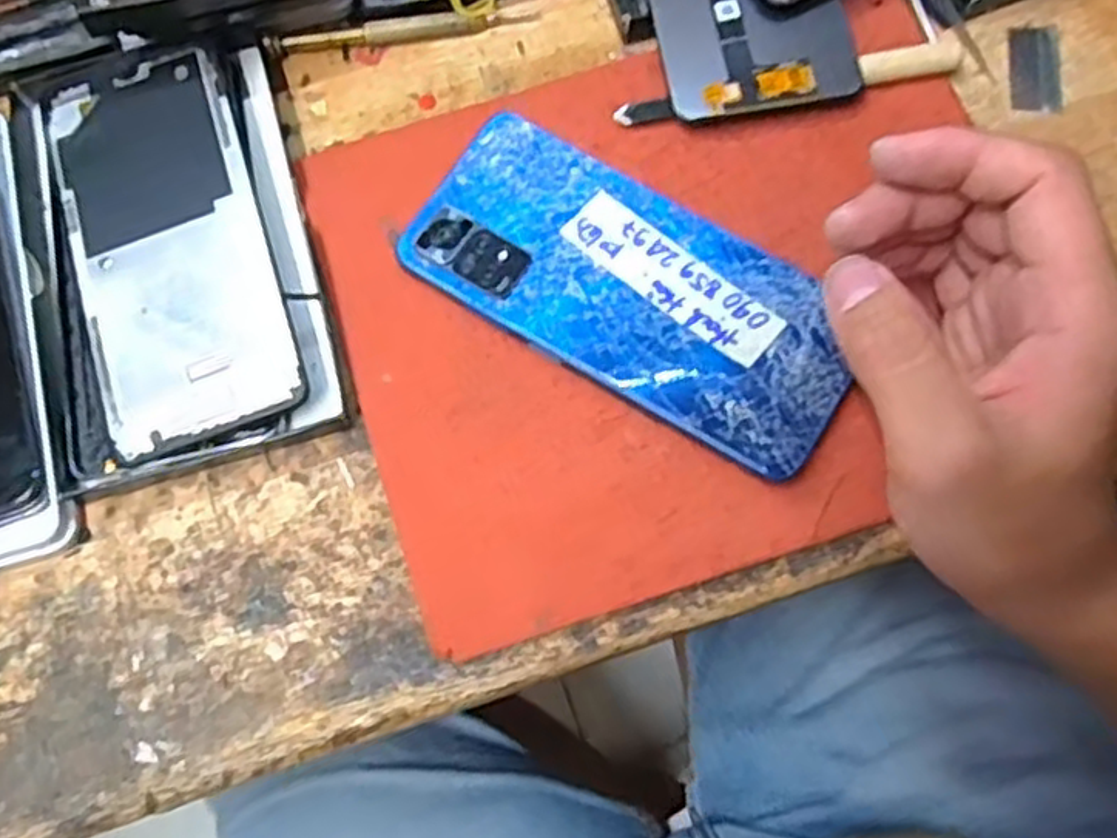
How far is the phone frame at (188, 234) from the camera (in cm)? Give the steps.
Edge pixels: (117, 60), (217, 440)
True size across the line of sight: about 14.8 cm
Size in pixels = sqrt((217 - 117)^2 + (440 - 60)^2) = 393 px
Focal length: about 950 px
Distance = focal length * true size / size in pixels = 950 * 14.8 / 393 = 35.8 cm
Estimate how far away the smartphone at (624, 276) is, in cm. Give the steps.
Edge pixels: (438, 186), (836, 412)
True size across the line of sight: about 16.5 cm
Size in pixels = sqrt((836 - 438)^2 + (412 - 186)^2) = 458 px
Distance = focal length * true size / size in pixels = 950 * 16.5 / 458 = 34.2 cm
